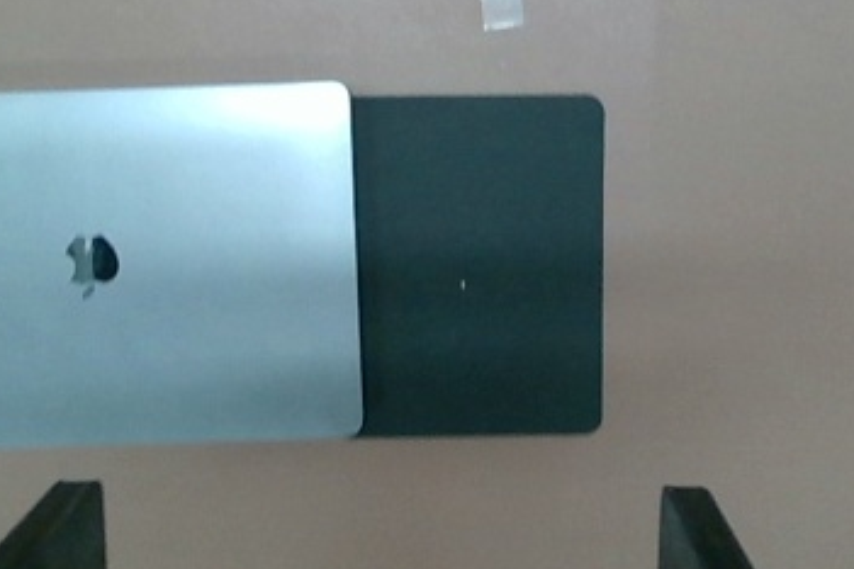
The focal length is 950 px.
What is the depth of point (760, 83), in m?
0.560
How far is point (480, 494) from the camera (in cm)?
57.8
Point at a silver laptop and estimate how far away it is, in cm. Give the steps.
Pixel: (108, 263)
Endpoints: (89, 89), (100, 444)
Size in the image = √((100 − 89)² + (444 − 89)²) = 355 px
Real size ≈ 21.0 cm
Depth = focal length × real size ÷ size in the image = 950 × 21.0 ÷ 355 = 56.2 cm
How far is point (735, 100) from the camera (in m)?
0.561
